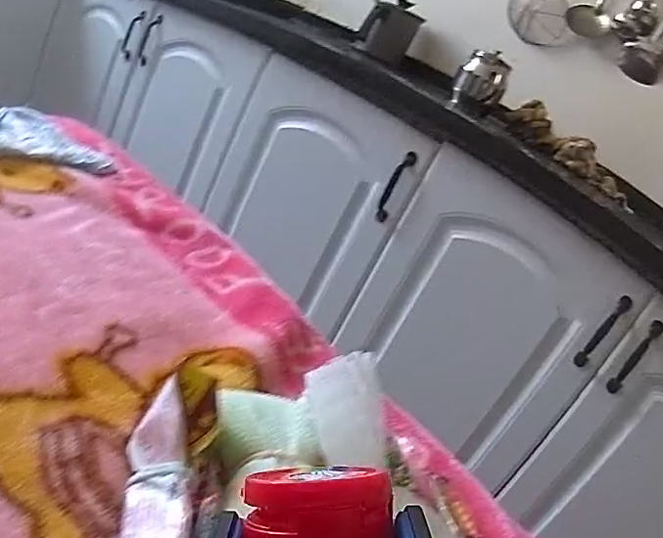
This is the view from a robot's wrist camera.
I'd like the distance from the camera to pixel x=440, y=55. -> About 58.8 inches.
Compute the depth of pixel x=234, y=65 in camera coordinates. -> About 45.5 inches.
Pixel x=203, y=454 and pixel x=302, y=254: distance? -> About 33.1 inches.
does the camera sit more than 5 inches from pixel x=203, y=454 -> Yes.
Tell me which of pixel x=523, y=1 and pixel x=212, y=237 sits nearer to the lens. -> Pixel x=212, y=237.
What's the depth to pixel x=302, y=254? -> About 43.3 inches.
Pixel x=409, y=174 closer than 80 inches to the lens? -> Yes.
